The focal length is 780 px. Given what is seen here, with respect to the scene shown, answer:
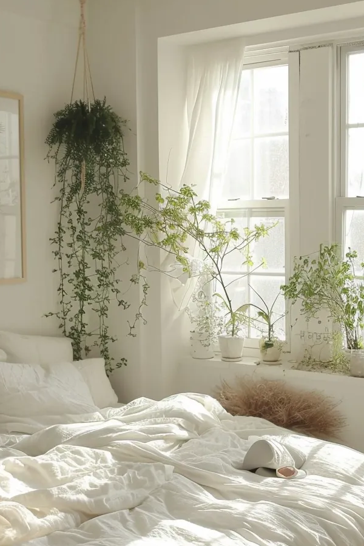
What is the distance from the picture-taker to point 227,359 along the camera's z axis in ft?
15.3

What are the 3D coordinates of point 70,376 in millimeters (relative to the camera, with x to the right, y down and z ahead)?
(-602, 560, 4195)

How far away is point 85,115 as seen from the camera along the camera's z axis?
4.50 metres

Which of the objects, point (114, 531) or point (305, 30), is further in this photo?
point (305, 30)

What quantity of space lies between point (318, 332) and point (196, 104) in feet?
5.11

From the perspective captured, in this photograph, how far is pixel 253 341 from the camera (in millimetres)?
4802

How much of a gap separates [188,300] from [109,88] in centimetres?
137

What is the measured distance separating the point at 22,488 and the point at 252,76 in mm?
3020

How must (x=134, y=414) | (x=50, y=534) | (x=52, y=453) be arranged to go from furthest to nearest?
(x=134, y=414), (x=52, y=453), (x=50, y=534)

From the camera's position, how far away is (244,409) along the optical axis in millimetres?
4123

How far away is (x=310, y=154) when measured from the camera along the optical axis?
450 cm

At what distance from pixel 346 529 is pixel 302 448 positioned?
29.5 inches

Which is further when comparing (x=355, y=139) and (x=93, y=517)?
(x=355, y=139)

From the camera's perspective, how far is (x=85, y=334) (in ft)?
15.7

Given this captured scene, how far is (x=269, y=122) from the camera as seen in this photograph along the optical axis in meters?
4.77

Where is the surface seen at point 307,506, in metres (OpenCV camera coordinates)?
(0.45, 0.85, 2.75)

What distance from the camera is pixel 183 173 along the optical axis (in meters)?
4.78

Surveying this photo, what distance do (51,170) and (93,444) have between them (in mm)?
1998

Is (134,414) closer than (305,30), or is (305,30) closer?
(134,414)

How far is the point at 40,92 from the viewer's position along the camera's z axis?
4.61 meters

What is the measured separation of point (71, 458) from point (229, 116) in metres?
2.45

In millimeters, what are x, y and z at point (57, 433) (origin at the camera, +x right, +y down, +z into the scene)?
(-540, 695, 3343)

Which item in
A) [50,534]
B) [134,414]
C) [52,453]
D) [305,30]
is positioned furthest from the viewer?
[305,30]
